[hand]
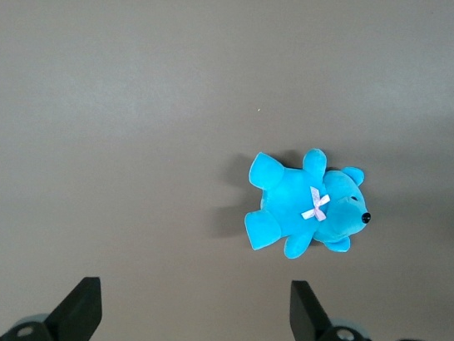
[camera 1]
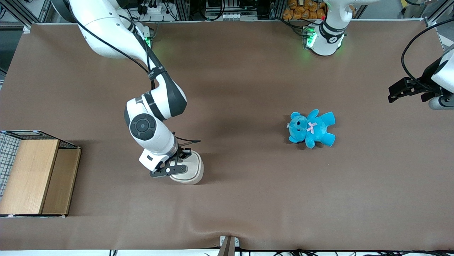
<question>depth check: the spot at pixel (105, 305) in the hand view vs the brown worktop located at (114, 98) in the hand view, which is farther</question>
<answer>the spot at pixel (105, 305) in the hand view</answer>
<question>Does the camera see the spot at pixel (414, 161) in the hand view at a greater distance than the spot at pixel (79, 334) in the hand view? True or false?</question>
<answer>true</answer>
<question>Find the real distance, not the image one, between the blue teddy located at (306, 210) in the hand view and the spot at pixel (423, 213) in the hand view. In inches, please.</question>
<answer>8.3 inches</answer>
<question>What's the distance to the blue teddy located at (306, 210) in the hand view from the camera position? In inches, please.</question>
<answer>20.1 inches</answer>
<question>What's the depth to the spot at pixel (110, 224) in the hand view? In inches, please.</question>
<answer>22.3 inches</answer>
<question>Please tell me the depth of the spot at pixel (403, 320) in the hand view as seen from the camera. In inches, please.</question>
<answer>22.8 inches</answer>
